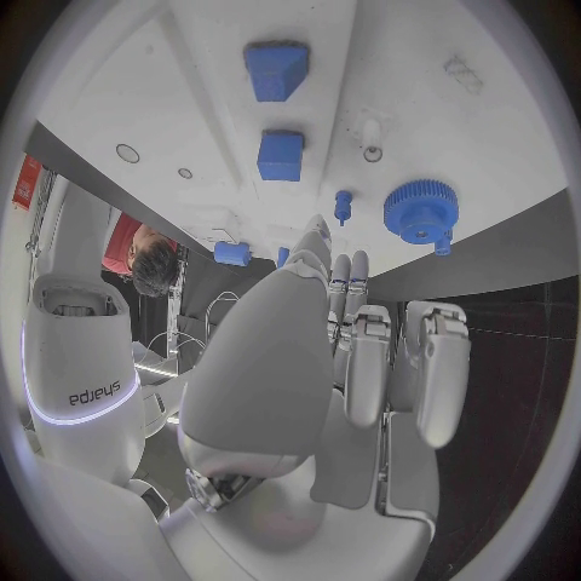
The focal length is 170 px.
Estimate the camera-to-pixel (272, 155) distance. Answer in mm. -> Pixel (272, 155) sits about 72 millimeters away.
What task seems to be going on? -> The robotic hand seems to be reaching for or handling blue parts on a white surface.
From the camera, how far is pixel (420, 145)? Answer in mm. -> About 62 millimeters from the camera.
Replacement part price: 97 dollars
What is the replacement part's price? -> The replacement part costs 97 dollars.
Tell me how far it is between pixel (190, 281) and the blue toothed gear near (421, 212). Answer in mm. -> They're about 1361 millimeters apart.
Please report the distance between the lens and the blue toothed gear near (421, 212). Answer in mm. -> About 94 millimeters.
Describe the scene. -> A grey and white robotic hand reaches toward a white surface holding several blue parts, including blocks and a toothed wheel. A white robot part marked "sharpa" is on the left, and a person with dark hair and a red top is in the background. The view is rounded and dark at the corners, like a fisheye lens.
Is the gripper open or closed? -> It looks open.
